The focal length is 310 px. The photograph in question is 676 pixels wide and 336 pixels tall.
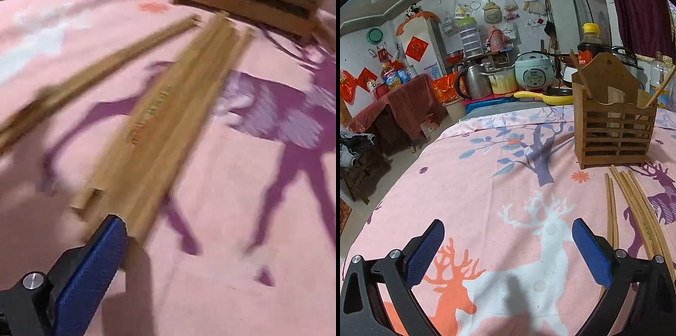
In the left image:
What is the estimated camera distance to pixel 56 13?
25.0 centimetres

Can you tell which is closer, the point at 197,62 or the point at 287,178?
the point at 287,178

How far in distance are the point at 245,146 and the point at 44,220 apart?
0.112 meters

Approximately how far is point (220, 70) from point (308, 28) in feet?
0.335

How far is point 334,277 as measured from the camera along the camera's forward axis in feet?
0.393

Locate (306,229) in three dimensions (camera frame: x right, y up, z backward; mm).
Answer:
(65, -31, -135)

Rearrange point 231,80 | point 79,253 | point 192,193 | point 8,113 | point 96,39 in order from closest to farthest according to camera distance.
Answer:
point 79,253, point 192,193, point 8,113, point 231,80, point 96,39

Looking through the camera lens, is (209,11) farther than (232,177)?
Yes

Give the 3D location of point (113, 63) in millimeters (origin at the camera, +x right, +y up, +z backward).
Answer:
(-40, 70, -203)

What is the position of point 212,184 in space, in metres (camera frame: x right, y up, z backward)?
(0.022, -0.008, -0.152)

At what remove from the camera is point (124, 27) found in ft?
0.778

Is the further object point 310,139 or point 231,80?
point 231,80

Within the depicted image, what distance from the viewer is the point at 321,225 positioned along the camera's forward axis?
0.445 ft

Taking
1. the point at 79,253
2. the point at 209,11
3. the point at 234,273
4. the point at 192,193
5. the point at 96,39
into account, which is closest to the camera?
the point at 79,253

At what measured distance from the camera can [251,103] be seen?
0.186 m

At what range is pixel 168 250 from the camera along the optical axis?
13.2 cm

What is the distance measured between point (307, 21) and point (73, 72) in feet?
0.642

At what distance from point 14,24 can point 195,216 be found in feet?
0.788

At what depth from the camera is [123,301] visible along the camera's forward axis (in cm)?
11.9

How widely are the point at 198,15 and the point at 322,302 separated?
24.7 centimetres

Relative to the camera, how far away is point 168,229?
5.43 inches

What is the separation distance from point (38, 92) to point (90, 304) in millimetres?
148

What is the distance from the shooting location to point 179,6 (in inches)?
10.45
